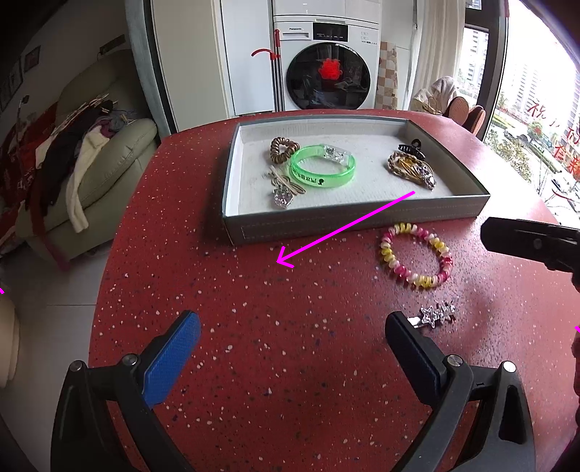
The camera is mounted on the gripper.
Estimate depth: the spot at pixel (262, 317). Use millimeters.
About 153 mm from the camera.
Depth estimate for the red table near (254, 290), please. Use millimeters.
Estimated at 166 mm.
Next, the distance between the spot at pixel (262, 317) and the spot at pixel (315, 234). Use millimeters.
Around 84 mm, point to point.
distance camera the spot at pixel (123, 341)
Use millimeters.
Looks like 138 mm.
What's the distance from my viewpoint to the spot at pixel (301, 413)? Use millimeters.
I'd say 110 mm.
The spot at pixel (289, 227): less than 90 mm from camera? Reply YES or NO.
NO
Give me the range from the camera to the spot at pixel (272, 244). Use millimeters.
That's 192 mm.
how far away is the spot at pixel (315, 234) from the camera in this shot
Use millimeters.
It's about 194 mm away.
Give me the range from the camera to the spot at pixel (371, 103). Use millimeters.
The depth is 1122 mm.
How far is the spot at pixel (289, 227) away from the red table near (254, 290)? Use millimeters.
roughly 58 mm
